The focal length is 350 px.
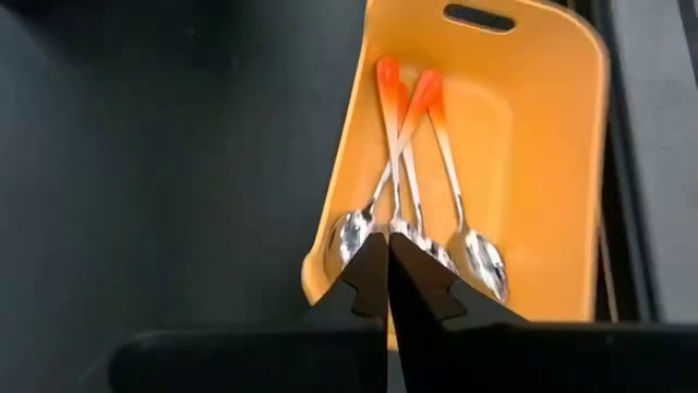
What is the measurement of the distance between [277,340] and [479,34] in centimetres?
25.5

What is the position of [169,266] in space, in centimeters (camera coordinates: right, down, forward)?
(-11.9, 4.7, 23.3)

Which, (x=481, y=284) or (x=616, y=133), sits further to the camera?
(x=616, y=133)

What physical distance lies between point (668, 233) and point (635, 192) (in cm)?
3.7

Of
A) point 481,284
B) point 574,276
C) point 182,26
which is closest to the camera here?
point 574,276

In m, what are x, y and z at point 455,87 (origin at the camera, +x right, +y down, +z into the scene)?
(0.080, -0.082, 0.271)

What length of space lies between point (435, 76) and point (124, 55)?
0.230 m

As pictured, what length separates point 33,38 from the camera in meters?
0.252

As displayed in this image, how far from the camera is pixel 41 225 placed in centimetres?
22.9

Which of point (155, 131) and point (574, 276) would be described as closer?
point (574, 276)

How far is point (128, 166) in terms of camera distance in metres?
0.242

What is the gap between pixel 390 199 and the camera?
25.1 cm

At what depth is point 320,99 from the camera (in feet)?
0.875

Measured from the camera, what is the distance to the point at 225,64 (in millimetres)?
264

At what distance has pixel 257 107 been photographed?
0.260 metres

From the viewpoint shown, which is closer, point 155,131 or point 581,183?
point 581,183

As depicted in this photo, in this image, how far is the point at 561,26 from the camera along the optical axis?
21.7cm

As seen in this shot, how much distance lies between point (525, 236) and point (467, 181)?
54 mm

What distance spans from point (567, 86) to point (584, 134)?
38 mm

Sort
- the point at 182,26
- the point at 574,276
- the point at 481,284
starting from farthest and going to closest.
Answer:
the point at 182,26, the point at 481,284, the point at 574,276

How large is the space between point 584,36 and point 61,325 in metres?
0.368

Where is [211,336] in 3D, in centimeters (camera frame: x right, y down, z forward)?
(-1.4, 1.4, 3.6)

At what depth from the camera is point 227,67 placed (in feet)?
0.865
